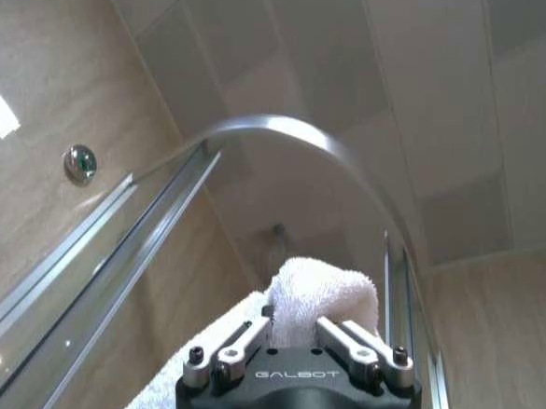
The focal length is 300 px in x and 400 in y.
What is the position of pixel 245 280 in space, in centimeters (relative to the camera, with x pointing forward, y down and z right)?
(168.6, 32.0, -15.6)

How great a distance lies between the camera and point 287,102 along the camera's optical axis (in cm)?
125.3

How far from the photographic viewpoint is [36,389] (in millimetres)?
420

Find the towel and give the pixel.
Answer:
(321, 298)

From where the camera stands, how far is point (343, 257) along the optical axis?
4.874 ft

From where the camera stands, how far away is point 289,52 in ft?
3.84

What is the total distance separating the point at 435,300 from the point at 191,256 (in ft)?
3.48

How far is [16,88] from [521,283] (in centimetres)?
177.8

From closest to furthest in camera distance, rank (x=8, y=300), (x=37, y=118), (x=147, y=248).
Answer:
(x=147, y=248)
(x=8, y=300)
(x=37, y=118)

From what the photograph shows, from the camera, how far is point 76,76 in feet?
3.55

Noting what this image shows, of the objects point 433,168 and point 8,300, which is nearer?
point 8,300

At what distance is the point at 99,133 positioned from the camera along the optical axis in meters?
1.12

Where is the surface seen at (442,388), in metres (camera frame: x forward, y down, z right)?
(0.927, 0.429, 0.526)

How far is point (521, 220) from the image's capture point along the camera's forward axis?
3.879 feet

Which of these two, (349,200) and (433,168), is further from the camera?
(349,200)

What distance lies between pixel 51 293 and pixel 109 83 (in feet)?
2.13

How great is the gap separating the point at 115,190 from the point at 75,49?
1.344ft

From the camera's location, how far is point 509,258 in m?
1.23
